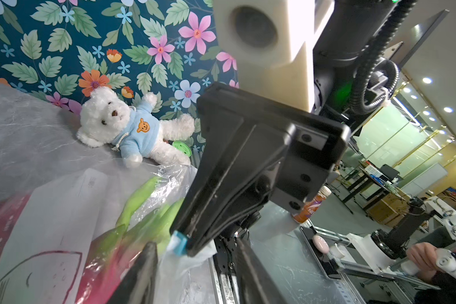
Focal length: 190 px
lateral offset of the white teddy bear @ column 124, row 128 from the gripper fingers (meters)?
0.191 left

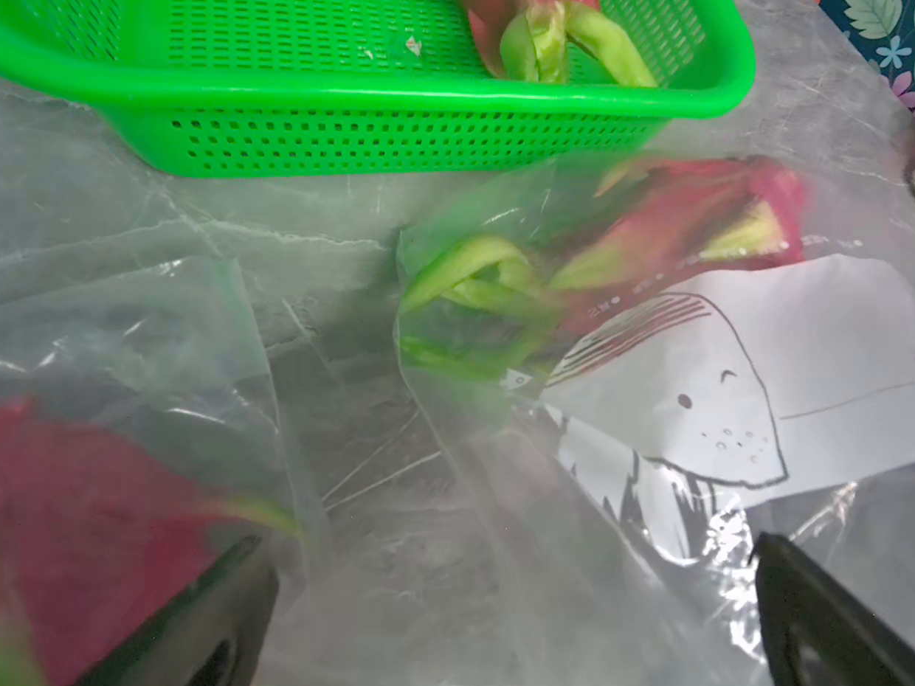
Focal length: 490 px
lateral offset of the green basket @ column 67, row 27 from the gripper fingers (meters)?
0.207 left

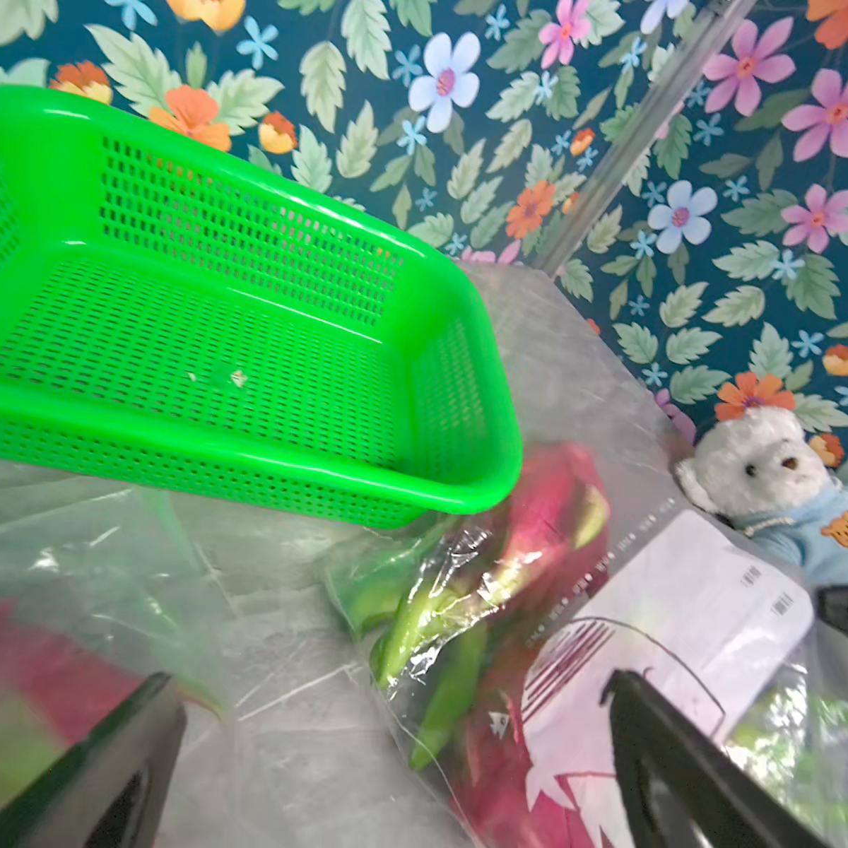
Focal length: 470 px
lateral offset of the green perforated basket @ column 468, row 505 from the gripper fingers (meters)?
0.037 right

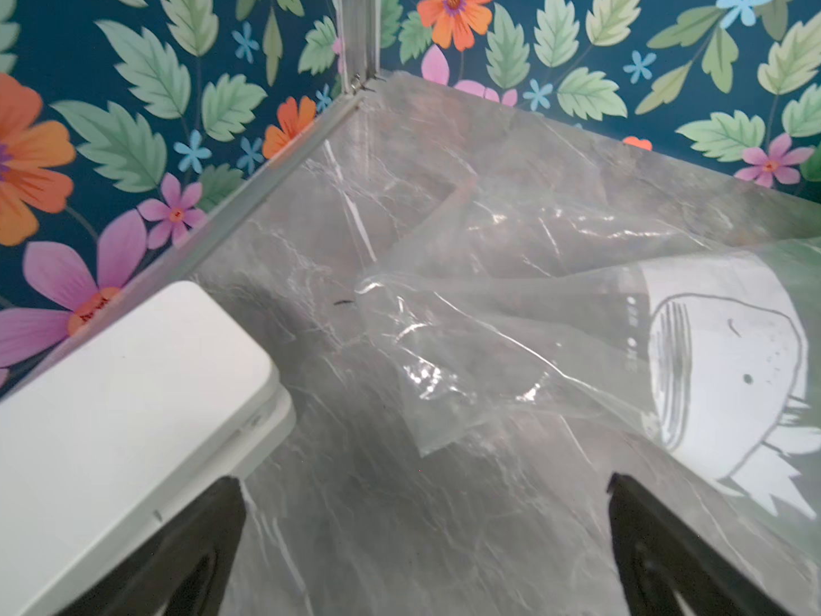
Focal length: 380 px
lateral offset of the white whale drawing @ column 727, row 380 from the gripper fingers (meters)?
0.123 right

